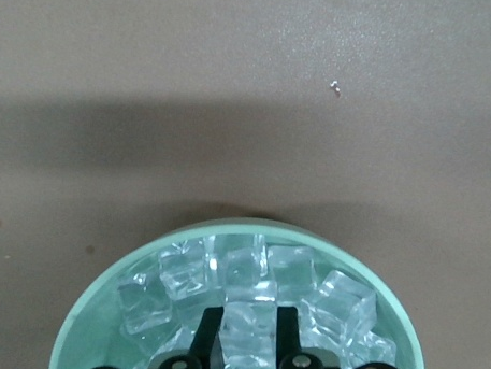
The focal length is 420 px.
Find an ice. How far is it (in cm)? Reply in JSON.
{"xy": [290, 264], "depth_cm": 16.6}
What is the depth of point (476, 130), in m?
0.185
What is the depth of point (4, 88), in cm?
17.2
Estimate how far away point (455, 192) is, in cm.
19.0
